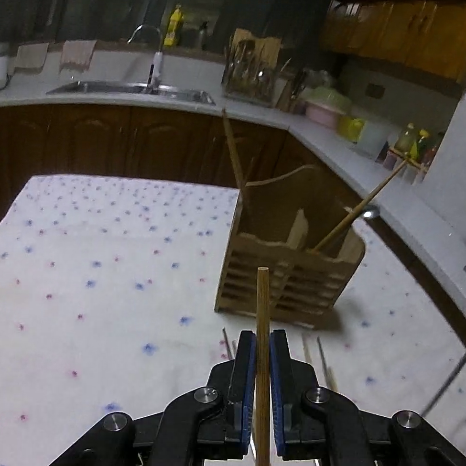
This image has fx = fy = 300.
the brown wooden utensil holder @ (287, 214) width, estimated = 14.5 cm
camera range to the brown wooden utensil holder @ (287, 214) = 34.4 cm
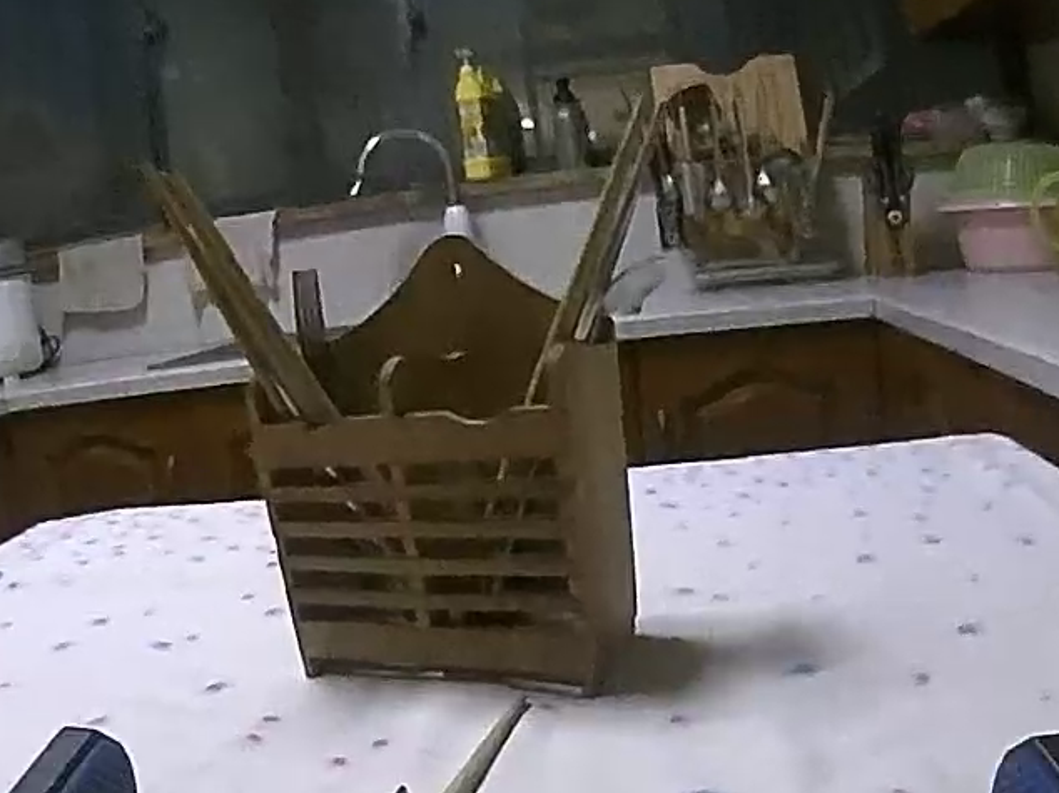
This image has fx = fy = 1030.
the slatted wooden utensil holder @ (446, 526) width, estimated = 15.8 cm
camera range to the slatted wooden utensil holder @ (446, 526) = 40.5 cm
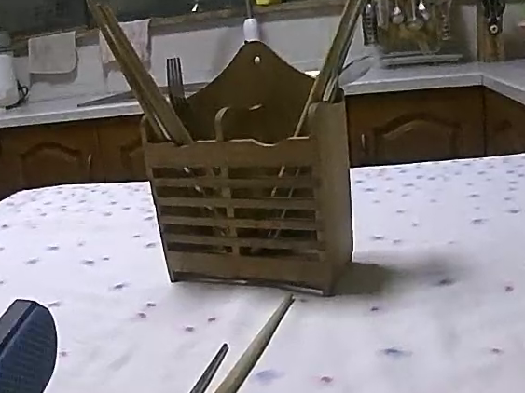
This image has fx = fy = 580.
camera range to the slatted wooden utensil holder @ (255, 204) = 41.1 cm
